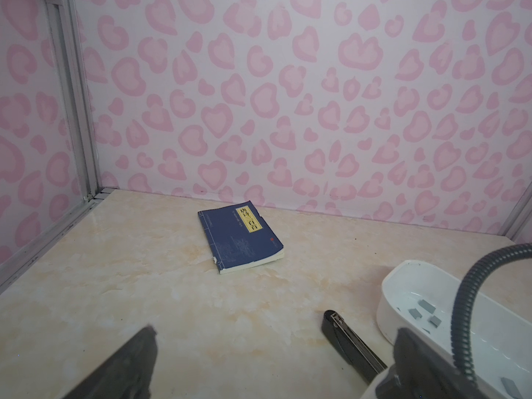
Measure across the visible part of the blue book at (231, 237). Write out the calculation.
Actual size ≈ 12.9 cm
Edge pixels: (208, 244), (269, 226)
Size in the image = √((269 - 208)² + (244 - 226)²) = 64 px
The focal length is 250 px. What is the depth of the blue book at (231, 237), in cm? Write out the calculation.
Depth = focal length × actual size / size in the image = 250 × 12.9 / 64 = 50.4 cm
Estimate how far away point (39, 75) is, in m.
0.458
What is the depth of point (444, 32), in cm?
54.3
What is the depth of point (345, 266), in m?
0.500
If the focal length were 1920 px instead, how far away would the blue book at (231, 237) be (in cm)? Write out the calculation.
Depth = focal length × actual size / size in the image = 1920 × 12.9 / 64 = 387.0 cm
